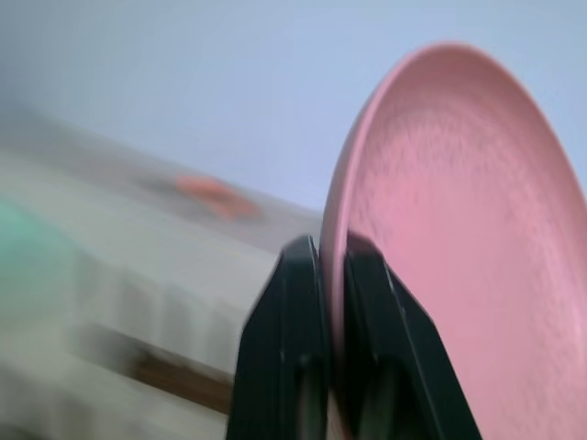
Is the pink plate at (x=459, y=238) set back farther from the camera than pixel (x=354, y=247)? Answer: yes
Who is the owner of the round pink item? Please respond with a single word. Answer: Unknown
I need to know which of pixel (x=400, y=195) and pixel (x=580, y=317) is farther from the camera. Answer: pixel (x=580, y=317)
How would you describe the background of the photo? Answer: The background is a blurred scene with pale surfaces and a light bluish-grey area above.
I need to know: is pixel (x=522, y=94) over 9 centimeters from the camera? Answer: yes
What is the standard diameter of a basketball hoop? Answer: 18 inches (about 46 cm)
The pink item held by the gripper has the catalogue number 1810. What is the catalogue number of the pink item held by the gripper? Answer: The catalogue number of the pink item is 1810.
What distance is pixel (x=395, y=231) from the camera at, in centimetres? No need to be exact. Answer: 12 centimeters
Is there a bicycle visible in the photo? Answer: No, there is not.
